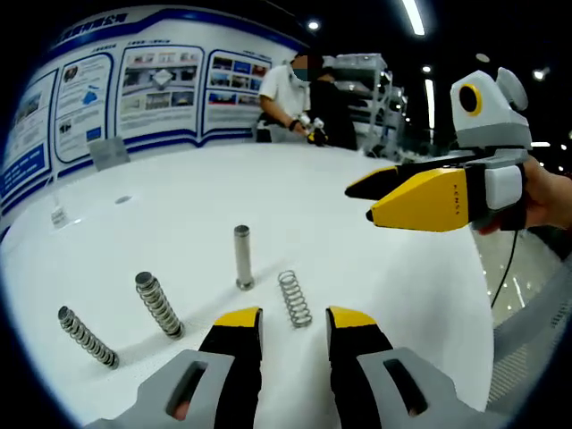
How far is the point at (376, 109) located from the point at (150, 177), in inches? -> ~83.3 in
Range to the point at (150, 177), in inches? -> ~16.6 in
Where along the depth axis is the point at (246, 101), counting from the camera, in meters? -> ~2.087 m
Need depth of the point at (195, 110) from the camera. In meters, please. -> ~1.673 m
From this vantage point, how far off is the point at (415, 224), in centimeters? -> ~7.0 cm
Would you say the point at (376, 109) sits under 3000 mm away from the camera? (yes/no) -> Yes
